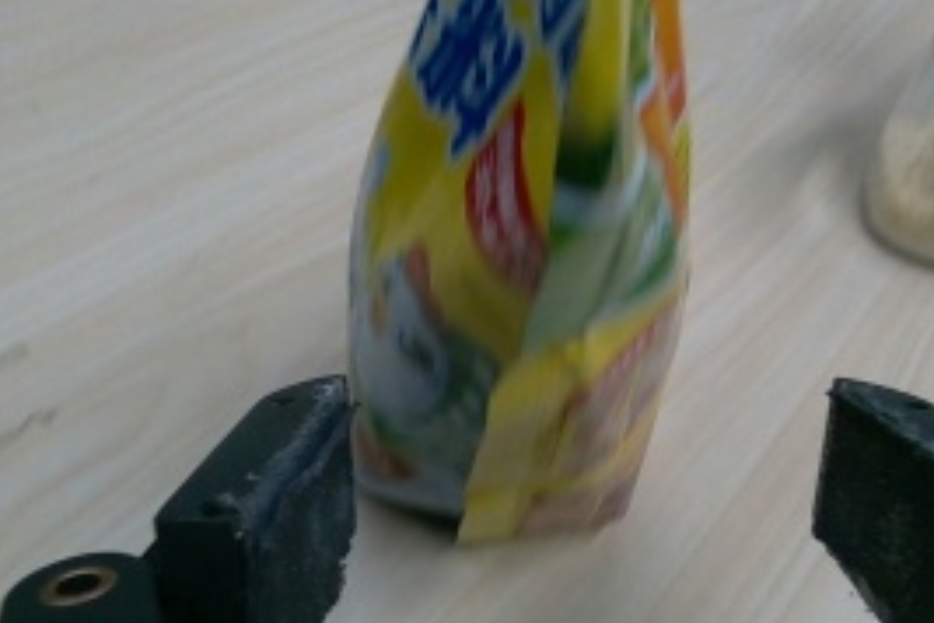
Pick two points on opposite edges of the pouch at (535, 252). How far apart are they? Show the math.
Real size ≈ 6.4 cm
Endpoints: (351, 252), (687, 252)
Size in pixels = 687 − 351 = 336 px
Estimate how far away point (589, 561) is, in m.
0.20
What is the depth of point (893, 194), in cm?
28.6
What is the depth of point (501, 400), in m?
0.14
